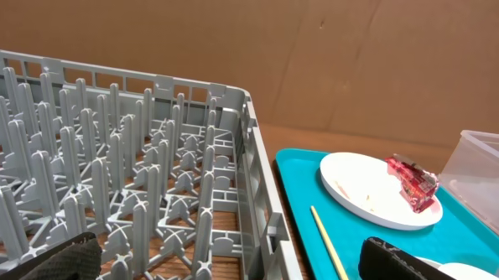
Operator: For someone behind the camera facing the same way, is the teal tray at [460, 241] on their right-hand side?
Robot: yes
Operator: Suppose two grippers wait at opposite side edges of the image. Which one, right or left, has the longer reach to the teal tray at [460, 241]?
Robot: left
